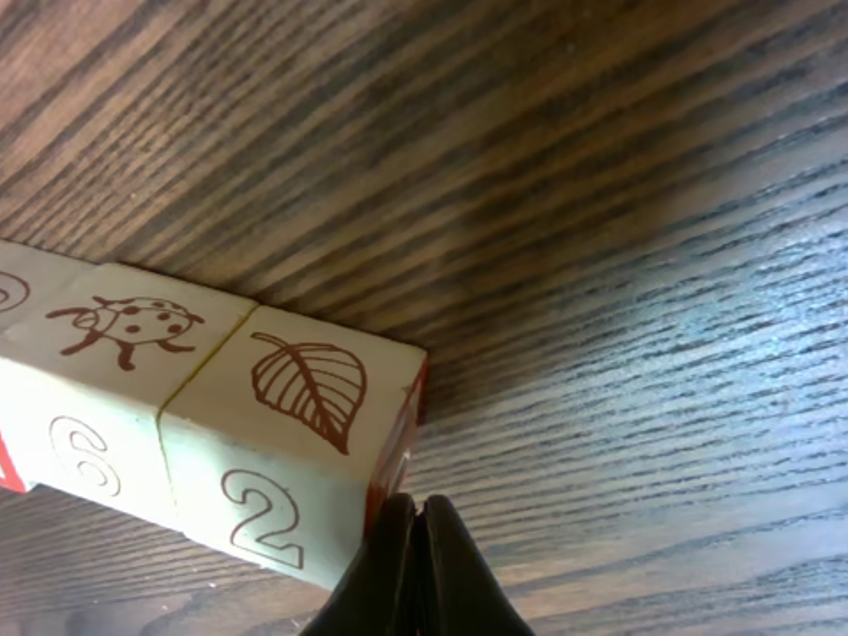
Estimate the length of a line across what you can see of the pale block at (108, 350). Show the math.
Actual size ≈ 4.0 cm
Edges: (60, 489), (137, 271)
Size in the image = sqrt((137 - 60)^2 + (489 - 271)^2) = 231 px
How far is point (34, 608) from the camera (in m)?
0.218
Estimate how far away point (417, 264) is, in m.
0.087
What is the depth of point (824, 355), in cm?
7.7
